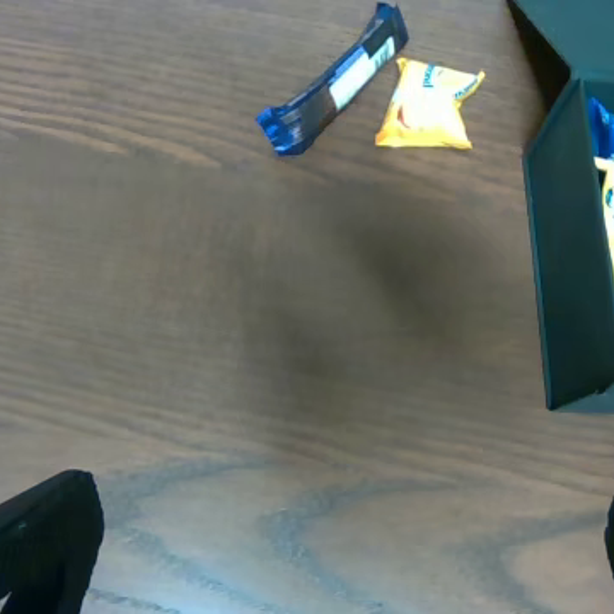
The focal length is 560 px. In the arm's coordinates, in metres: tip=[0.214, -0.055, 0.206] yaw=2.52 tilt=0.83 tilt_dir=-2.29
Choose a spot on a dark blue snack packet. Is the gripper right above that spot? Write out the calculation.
Dark blue snack packet: at (290, 121)
Spot straight below the gripper: (304, 514)
Error right in the image ≈ -0.019 m
Error up in the image ≈ 0.235 m
Image right, in the arm's axes = (cos(yaw), sin(yaw)) = (cos(2.52), sin(2.52)) = (-0.813, 0.582)
Image up, in the arm's axes = (-sin(yaw), cos(yaw)) = (-0.582, -0.813)
Move = error right × image right + error up × image up = -0.019 × (-0.813, 0.582) + 0.235 × (-0.582, -0.813) = (-0.121, -0.202) m
Target = tip + move = (0.214, -0.055) + (-0.121, -0.202) = (0.093, -0.257) m
Length of the move = √((-0.121)² + (-0.202)²) = 0.235 m
Lined up (within 0.02 m)? 0.235 ≥ 0.02, so no
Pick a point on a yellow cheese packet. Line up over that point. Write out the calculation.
Yellow cheese packet: at (423, 121)
Spot straight below the gripper: (304, 514)
Error right in the image ≈ 0.067 m
Error up in the image ≈ 0.243 m
Image right, in the arm's axes = (cos(yaw), sin(yaw)) = (cos(2.52), sin(2.52)) = (-0.813, 0.582)
Image up, in the arm's axes = (-sin(yaw), cos(yaw)) = (-0.582, -0.813)
Move = error right × image right + error up × image up = 0.067 × (-0.813, 0.582) + 0.243 × (-0.582, -0.813) = (-0.196, -0.159) m
Target = tip + move = (0.214, -0.055) + (-0.196, -0.159) = (0.018, -0.214) m
Length of the move = √((-0.196)² + (-0.159)²) = 0.252 m
Already lined up (within 0.02 m)? 0.252 ≥ 0.02, so no
